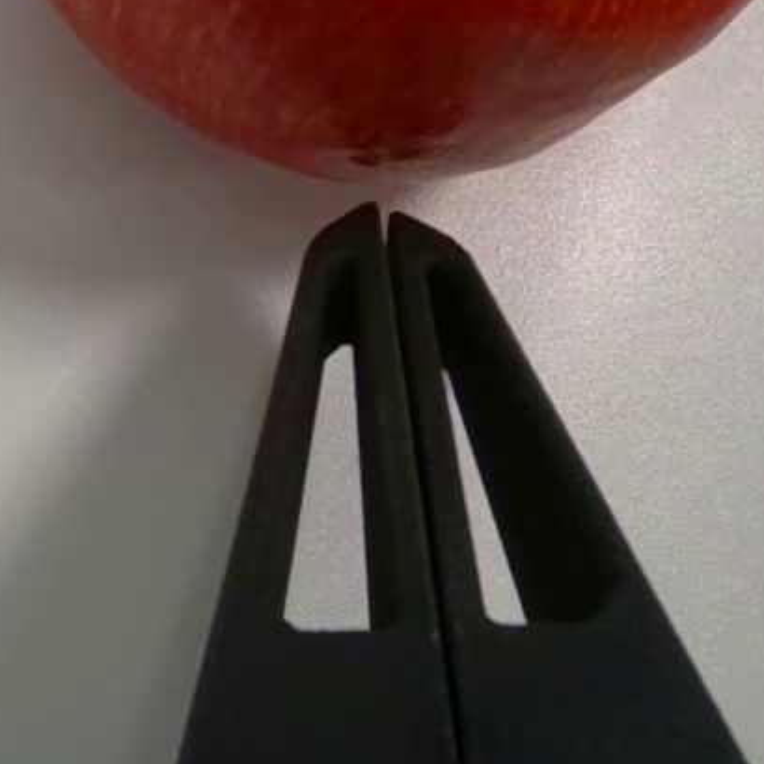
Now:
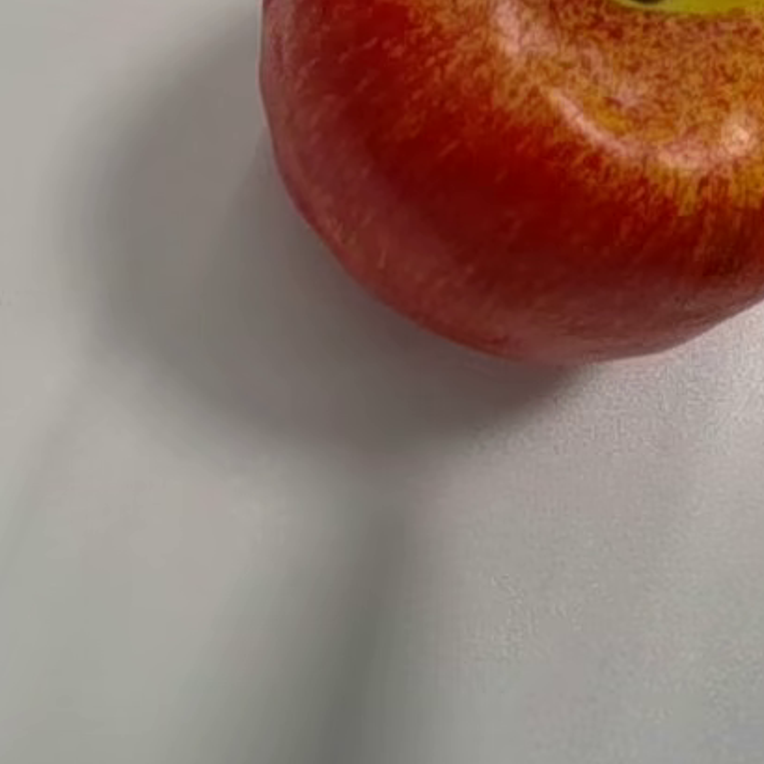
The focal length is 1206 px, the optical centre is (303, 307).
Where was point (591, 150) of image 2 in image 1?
out of view
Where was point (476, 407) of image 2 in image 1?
[269, 246]
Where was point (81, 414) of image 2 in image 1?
out of view
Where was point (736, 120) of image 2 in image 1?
out of view
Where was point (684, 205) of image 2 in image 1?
out of view
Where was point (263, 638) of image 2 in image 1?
out of view
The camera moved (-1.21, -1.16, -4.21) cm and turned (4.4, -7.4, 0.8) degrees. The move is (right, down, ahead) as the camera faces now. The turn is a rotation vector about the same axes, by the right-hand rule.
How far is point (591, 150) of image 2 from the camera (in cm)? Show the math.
Same point in image 1: out of view, so can't triangulate
Depth by eye ~ 12.6 cm
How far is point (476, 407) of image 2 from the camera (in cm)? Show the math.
Same point in image 1: (269, 246)
Lens distortion: small
With the camera's turn undone = (269, 246) rotated by (-4.4, 7.4, -0.8) degrees = (425, 338)
Shift in y = 338 - 407 = -69 px
Pixels from centre = 338 - 307 = 31 px
Depth = (focal length * move down - pixels from centre * move ahead) / shift = (1206 * (-1.16) - 31 * (-4.21)) / (-69) = (-1398.96 - (-130.51)) / (-69) = -1268.45 / (-69) = 18.4 cm
